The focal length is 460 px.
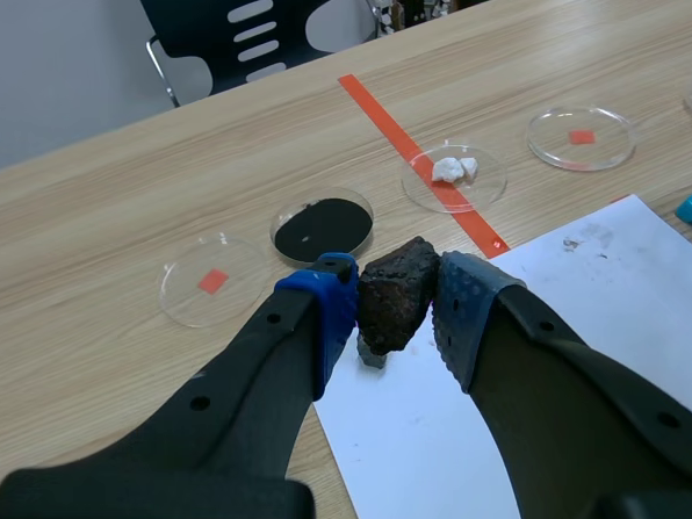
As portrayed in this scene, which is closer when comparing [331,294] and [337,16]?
[331,294]

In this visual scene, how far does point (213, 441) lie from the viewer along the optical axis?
6.7 cm

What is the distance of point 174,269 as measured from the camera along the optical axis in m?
0.39

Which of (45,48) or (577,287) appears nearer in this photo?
(577,287)

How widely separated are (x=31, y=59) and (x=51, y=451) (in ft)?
3.02

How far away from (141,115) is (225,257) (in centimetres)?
88.8

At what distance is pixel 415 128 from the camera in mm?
468

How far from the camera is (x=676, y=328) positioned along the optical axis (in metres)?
0.29

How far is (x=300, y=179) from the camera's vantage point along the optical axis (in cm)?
44.1

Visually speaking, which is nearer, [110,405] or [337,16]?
[110,405]

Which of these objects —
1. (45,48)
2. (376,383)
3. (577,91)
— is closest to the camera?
(376,383)

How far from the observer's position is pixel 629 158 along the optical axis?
1.306ft

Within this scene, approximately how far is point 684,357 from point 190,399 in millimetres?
313

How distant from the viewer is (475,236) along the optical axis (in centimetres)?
36.5

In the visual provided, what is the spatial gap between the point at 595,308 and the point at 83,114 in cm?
110.4

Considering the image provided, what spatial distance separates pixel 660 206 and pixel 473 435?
0.24 metres

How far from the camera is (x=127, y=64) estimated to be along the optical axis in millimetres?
1023

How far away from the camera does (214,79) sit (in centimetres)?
113.6

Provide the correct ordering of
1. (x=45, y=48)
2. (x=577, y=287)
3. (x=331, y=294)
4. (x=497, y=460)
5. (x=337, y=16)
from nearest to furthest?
(x=331, y=294) < (x=497, y=460) < (x=577, y=287) < (x=45, y=48) < (x=337, y=16)

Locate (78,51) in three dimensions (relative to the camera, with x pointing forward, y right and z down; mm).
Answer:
(953, -559, -434)

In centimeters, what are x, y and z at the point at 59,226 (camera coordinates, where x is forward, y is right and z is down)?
(44.4, -28.1, -3.2)

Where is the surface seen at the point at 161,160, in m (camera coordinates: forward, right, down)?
(0.492, -0.198, -0.106)

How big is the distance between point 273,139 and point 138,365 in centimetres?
27.0
